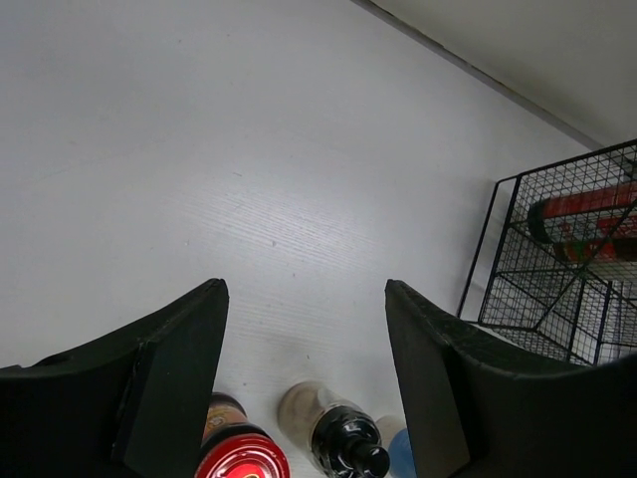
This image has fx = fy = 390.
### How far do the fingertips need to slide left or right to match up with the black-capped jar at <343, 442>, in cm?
2.4 centimetres right

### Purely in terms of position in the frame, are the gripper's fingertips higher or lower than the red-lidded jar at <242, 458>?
higher

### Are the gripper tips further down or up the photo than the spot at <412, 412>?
up

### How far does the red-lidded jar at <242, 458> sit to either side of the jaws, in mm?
45 millimetres left

